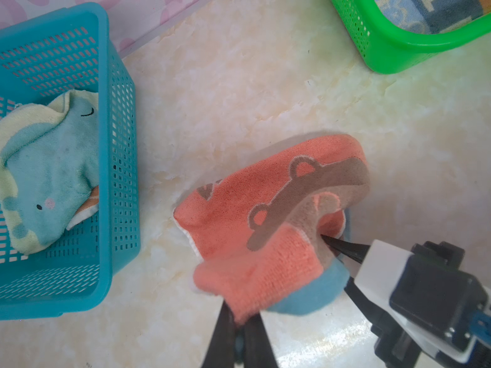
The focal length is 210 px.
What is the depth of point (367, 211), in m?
0.275
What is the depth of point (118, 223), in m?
0.263
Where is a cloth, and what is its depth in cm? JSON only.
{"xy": [43, 171], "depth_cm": 30.9}
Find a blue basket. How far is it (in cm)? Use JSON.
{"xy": [54, 54], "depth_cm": 32.0}
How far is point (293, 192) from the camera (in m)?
0.264
